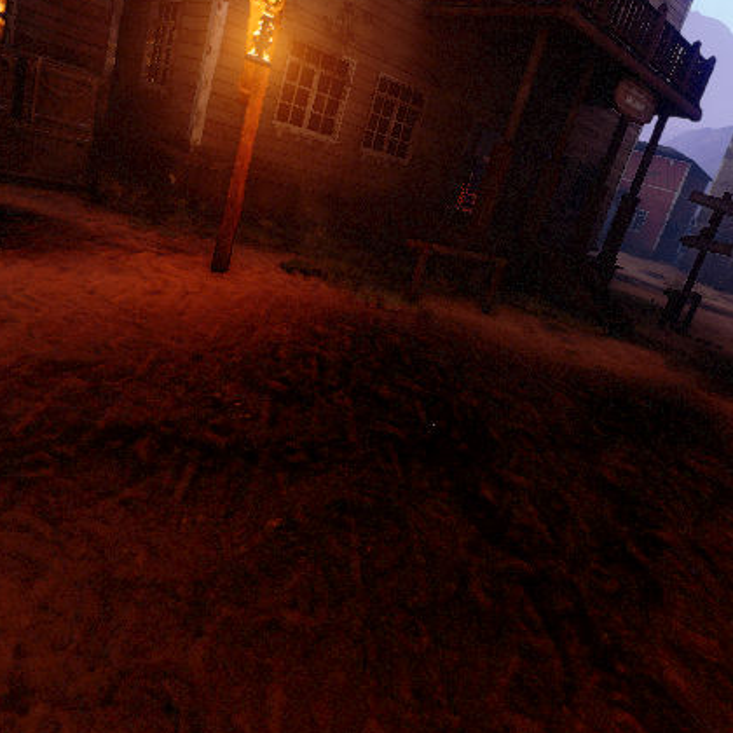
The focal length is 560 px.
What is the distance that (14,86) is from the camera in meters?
8.35

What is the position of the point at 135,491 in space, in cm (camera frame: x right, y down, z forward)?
(-115, 61, 292)

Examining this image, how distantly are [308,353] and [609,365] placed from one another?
497 cm

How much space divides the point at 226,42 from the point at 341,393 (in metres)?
6.75

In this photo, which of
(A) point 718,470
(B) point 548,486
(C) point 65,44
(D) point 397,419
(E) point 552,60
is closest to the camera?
(B) point 548,486

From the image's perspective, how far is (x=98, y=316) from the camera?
4722mm

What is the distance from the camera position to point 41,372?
146 inches

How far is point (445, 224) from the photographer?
34.8 feet

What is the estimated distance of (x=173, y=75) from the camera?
30.2 ft

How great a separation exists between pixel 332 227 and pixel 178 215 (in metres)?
3.44

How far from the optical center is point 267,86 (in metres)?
6.06

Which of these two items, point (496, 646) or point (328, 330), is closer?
point (496, 646)

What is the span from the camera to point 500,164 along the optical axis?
30.7 ft

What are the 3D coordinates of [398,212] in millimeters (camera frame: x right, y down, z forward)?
(668, -3194, 11119)

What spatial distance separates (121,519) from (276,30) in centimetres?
540

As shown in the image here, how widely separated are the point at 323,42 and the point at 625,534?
9.03m

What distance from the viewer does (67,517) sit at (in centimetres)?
267

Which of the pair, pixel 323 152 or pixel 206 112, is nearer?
pixel 206 112

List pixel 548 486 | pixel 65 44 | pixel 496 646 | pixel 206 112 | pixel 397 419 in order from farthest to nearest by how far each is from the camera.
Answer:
pixel 65 44, pixel 206 112, pixel 397 419, pixel 548 486, pixel 496 646

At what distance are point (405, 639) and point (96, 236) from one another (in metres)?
6.24

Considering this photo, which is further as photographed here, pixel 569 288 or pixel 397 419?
pixel 569 288

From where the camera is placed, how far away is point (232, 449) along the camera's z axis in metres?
3.53

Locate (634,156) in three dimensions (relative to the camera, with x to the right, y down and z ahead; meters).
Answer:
(18.63, -14.69, 36.87)
